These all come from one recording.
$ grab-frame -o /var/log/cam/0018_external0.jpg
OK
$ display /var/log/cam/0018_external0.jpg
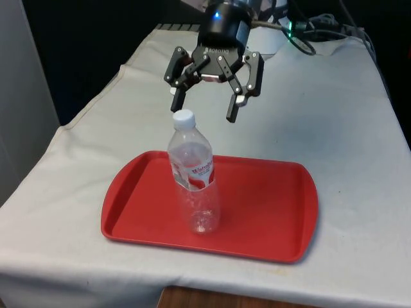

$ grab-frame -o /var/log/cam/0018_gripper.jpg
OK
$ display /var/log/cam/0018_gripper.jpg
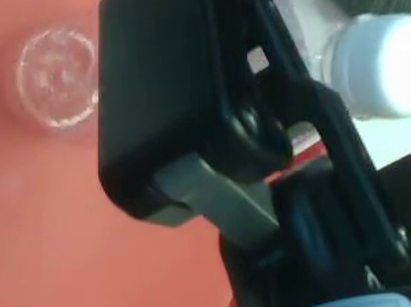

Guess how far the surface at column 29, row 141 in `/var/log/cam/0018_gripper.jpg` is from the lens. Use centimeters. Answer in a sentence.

Its depth is about 43.5 centimetres.

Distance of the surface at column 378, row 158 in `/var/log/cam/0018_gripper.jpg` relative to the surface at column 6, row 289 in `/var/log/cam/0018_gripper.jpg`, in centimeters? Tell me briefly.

Around 27.5 centimetres, point to point.

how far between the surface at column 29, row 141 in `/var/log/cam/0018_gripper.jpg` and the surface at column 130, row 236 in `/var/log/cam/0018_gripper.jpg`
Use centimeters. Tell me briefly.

About 8.0 centimetres apart.

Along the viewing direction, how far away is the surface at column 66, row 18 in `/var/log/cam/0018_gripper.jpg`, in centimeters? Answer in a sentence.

The depth is 44.4 centimetres.

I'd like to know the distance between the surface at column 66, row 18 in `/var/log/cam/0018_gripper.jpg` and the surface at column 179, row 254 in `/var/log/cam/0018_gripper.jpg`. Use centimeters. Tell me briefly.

approx 15.0 centimetres

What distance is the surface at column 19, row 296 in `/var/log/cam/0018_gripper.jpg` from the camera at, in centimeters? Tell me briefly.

43.5 centimetres.

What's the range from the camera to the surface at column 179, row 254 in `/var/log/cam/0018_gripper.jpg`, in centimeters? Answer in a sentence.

That's 48.7 centimetres.

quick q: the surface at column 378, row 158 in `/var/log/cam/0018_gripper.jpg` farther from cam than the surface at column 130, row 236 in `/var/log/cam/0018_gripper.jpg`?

yes

